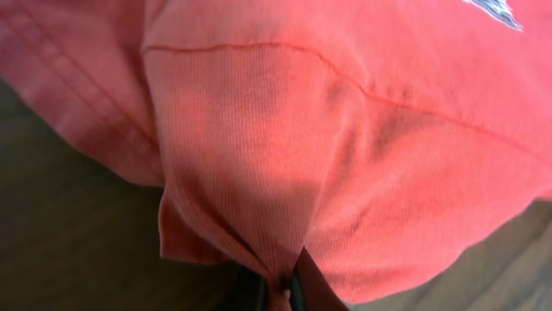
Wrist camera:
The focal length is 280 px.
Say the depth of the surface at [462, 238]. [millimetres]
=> 130 millimetres
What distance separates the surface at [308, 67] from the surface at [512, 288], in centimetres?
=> 16.5 centimetres
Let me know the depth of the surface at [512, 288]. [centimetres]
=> 15.3 centimetres
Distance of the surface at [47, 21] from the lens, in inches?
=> 3.6 inches
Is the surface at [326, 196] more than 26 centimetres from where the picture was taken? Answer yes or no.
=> no
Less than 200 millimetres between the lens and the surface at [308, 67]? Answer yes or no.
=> yes
